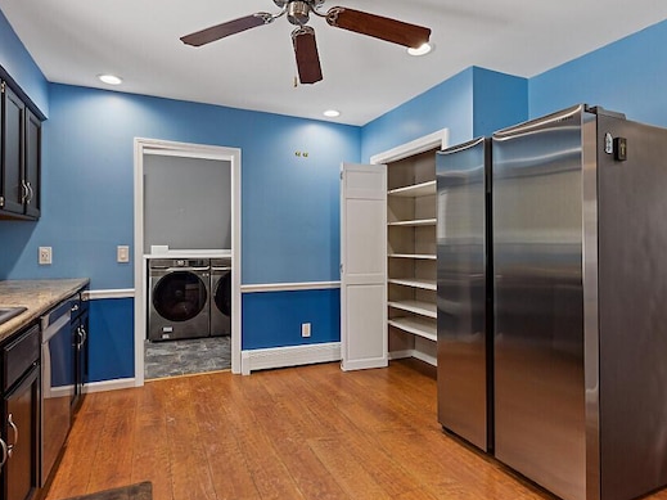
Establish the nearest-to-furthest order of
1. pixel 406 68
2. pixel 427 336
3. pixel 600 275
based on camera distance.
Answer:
pixel 600 275
pixel 406 68
pixel 427 336

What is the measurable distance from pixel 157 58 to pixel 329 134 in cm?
186

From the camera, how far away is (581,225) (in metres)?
1.81

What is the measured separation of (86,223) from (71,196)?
9.4 inches

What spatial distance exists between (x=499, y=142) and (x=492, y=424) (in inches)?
59.8

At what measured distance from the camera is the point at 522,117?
3146mm

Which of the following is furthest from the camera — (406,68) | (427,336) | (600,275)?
(427,336)

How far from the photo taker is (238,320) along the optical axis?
12.4 feet

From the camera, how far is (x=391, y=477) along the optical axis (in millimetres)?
2164

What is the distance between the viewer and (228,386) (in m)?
3.46

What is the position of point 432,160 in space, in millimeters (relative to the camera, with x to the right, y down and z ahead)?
(959, -877, 4067)

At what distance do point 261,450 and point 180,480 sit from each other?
0.47 meters

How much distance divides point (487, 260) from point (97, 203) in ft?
9.70

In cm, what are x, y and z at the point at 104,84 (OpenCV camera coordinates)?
(-180, -131, 319)

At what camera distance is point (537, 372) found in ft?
6.61

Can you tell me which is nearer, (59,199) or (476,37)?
(476,37)

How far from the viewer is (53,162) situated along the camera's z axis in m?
3.15

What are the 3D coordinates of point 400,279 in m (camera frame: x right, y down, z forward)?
(0.67, 0.30, 4.22)

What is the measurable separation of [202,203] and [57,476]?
3865 mm

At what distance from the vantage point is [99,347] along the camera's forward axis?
3299 millimetres

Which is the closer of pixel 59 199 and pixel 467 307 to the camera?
pixel 467 307

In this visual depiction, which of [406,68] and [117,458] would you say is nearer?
[117,458]

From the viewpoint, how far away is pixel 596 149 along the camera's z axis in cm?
181
